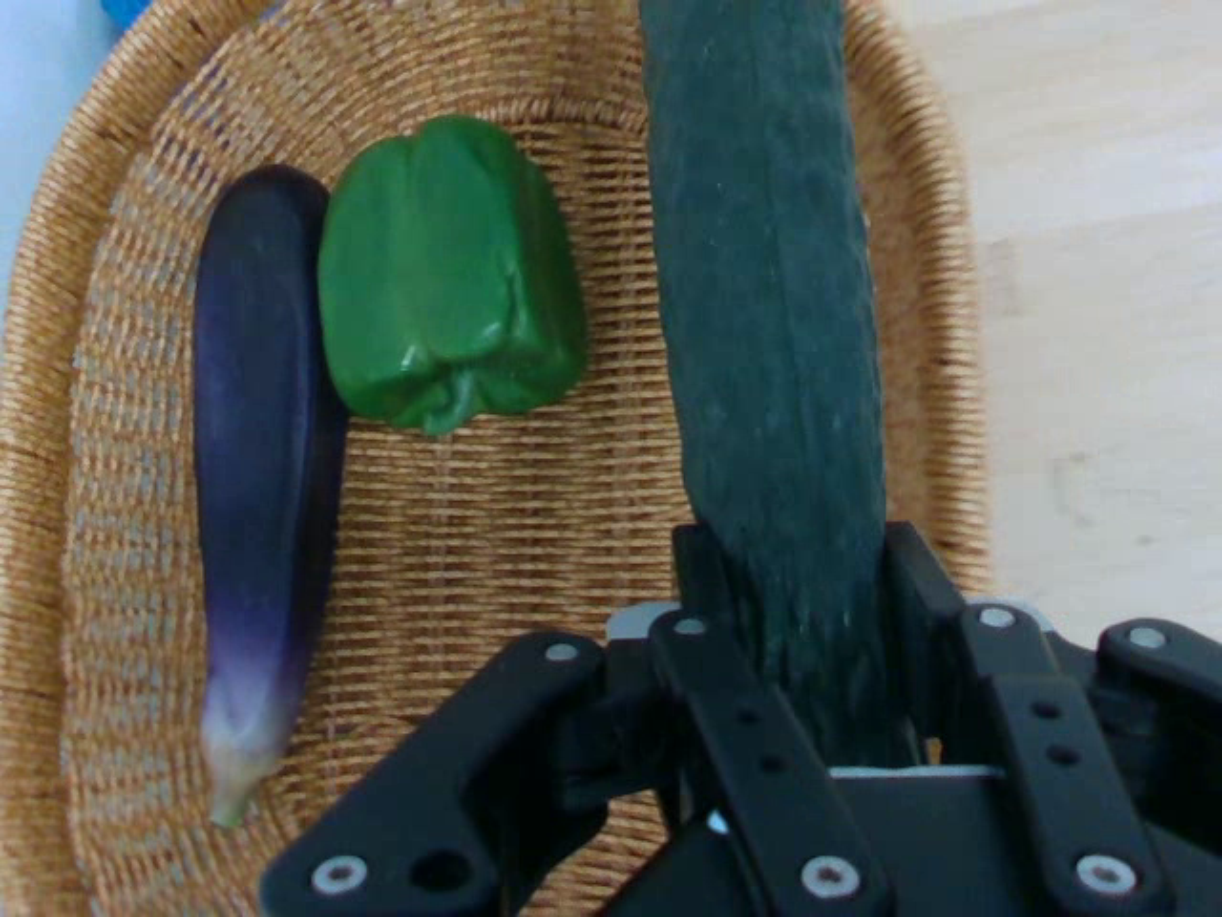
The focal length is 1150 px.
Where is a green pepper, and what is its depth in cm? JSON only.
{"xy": [447, 276], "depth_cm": 32.2}
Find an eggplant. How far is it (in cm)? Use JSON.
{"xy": [270, 409], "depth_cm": 34.2}
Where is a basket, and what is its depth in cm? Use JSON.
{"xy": [499, 530], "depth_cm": 35.6}
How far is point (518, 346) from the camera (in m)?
0.32
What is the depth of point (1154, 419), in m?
0.33
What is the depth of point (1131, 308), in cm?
34.0
